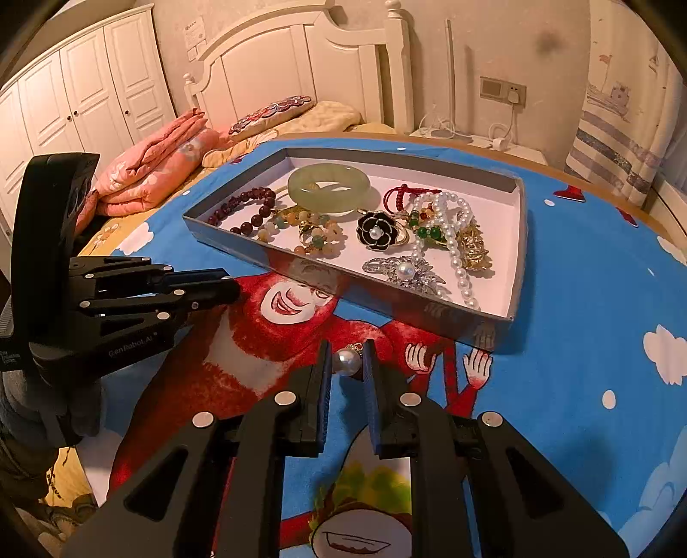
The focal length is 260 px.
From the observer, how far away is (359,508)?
8.6cm

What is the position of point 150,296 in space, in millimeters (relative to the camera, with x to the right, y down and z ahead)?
(-111, 7, 120)

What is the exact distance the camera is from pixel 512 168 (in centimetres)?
26.5

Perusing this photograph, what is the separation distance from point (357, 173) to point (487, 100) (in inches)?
34.24

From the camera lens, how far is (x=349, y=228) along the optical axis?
21.5 cm

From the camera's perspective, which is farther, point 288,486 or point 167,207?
point 167,207

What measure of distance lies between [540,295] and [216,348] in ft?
0.721

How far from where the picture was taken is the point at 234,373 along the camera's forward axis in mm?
140

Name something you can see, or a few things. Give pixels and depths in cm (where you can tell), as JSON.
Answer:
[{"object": "pearl necklace", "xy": [455, 245]}, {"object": "pink folded quilt", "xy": [159, 168], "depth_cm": 79.3}, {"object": "green jade bangle", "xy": [329, 187]}, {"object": "tray", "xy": [518, 241]}, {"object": "black flower brooch", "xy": [377, 231], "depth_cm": 17.8}, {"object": "headboard", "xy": [301, 56]}]

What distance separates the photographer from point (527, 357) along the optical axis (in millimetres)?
120

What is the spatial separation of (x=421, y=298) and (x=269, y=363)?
3.60 inches

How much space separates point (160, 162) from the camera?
31.50 inches

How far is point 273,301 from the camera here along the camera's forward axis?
0.175 meters

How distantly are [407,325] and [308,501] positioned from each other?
0.110m

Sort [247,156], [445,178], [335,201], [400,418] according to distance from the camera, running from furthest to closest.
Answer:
[247,156] → [445,178] → [335,201] → [400,418]

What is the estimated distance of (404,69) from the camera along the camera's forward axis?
2.342 feet

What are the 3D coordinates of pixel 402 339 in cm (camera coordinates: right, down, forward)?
(3.2, 3.1, 14.4)
